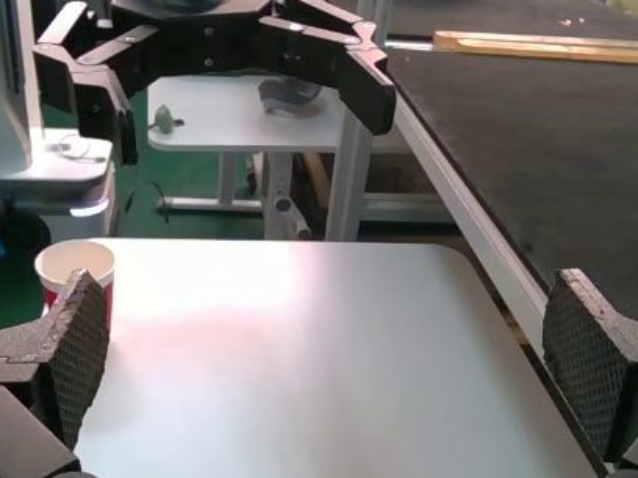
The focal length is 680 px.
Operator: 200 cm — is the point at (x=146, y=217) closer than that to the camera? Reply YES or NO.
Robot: NO
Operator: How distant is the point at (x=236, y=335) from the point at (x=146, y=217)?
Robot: Around 231.1 cm, point to point.
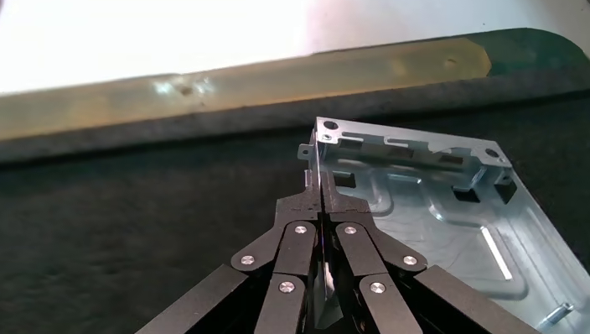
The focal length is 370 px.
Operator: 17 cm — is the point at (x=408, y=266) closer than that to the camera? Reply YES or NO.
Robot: YES
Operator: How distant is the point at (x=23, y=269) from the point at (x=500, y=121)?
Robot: Around 30.9 cm, point to point.
